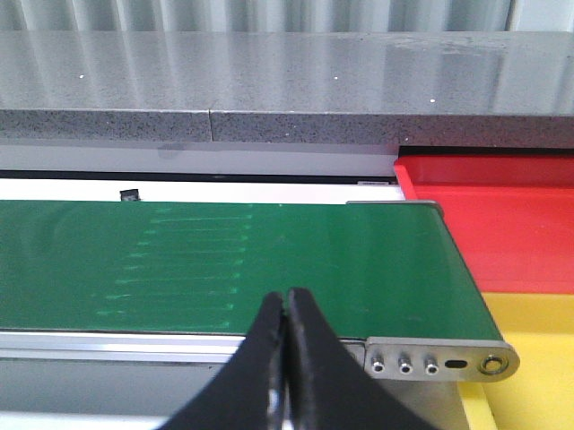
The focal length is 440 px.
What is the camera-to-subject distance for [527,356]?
31.2 cm

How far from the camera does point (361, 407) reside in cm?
6.5

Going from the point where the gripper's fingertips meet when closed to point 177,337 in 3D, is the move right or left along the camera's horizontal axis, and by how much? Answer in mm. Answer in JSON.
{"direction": "left", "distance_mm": 62}

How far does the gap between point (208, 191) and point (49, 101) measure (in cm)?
22.6

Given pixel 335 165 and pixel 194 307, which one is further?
pixel 335 165

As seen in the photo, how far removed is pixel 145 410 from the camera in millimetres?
280

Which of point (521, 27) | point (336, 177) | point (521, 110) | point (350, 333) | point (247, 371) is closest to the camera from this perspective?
point (247, 371)

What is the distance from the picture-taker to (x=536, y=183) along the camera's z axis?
0.526 m

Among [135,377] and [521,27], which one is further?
[521,27]

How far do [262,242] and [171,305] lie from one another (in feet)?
0.271

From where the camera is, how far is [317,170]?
56.2 cm

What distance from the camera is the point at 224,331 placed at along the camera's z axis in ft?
0.811

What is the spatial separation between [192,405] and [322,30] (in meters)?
1.081

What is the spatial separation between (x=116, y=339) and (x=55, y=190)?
1.200ft

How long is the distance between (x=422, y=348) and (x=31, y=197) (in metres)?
0.490

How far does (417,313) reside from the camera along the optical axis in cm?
25.5

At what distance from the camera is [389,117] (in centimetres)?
49.5

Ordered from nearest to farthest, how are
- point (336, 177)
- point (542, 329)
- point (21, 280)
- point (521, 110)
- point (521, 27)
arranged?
point (21, 280) < point (542, 329) < point (521, 110) < point (336, 177) < point (521, 27)

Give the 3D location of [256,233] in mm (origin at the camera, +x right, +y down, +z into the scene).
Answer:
(-20, 22, 332)

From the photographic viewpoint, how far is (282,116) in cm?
50.7

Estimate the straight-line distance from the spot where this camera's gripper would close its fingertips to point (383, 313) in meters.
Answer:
0.153

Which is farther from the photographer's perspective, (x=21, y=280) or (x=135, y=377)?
(x=21, y=280)

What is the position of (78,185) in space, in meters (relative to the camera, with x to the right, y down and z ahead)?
(-0.258, -0.024, 0.559)

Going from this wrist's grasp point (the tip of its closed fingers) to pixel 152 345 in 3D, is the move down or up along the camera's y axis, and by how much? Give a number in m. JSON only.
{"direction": "down", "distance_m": 0.047}

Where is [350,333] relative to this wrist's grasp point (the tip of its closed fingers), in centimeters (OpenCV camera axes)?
(3.3, 3.9, 12.7)

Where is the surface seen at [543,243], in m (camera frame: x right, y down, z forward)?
(0.253, 0.037, 0.433)

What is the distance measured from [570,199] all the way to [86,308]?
51.1cm
